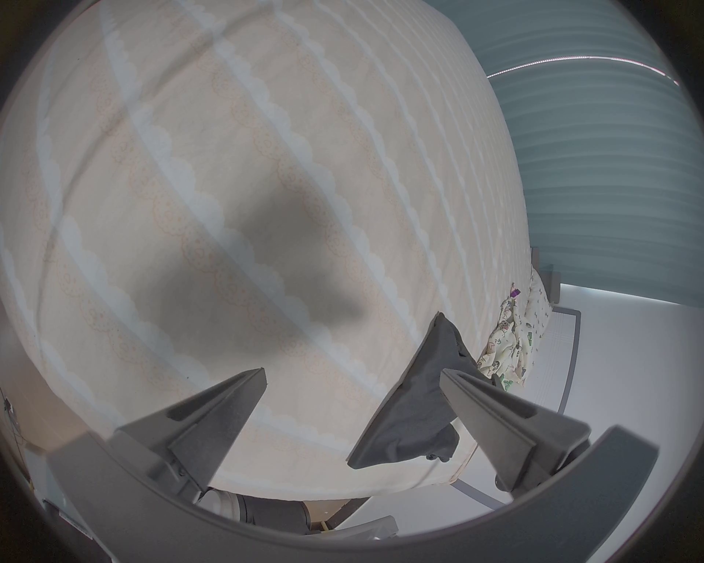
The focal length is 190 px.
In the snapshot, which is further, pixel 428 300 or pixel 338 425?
pixel 428 300

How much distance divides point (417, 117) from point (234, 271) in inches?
10.19

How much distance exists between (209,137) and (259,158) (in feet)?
0.114

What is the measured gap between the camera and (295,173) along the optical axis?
4.53 inches

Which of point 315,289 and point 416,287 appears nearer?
point 315,289

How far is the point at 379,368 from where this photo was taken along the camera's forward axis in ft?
0.617

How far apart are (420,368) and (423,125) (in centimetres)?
30.3

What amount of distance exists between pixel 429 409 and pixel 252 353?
0.259m

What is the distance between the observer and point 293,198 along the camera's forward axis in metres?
0.118

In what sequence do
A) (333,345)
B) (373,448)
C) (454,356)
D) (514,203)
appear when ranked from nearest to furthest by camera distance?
1. (333,345)
2. (373,448)
3. (454,356)
4. (514,203)

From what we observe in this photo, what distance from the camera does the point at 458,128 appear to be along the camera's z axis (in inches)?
9.61

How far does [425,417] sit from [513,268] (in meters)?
0.625

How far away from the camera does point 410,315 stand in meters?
0.206

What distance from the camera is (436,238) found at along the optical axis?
0.219 m

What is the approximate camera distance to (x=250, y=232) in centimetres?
10.5

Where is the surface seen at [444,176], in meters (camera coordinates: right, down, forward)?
(0.126, -0.142, 0.221)

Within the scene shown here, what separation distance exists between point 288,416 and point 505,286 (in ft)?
2.126

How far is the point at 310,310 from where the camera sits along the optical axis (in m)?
0.135

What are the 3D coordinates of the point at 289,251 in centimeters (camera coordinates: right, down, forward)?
(-4.1, -2.0, 12.1)

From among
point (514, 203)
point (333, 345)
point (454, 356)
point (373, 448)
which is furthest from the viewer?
point (514, 203)

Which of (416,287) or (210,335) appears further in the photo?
(416,287)

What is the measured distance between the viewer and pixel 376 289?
0.560ft

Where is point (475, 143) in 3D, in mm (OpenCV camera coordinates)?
(250, -279, 288)
